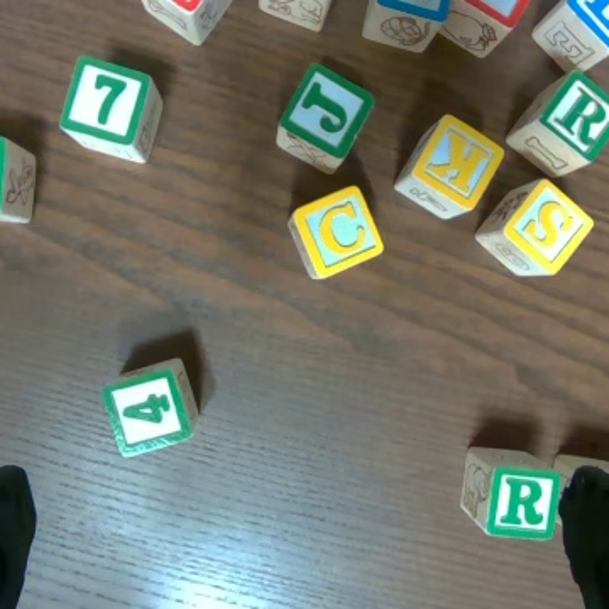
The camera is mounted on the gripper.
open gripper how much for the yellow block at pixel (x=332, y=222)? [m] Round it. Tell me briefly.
Around 0.03 m, I'd say.
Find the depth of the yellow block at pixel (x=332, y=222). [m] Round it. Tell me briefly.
Estimated at 0.22 m.
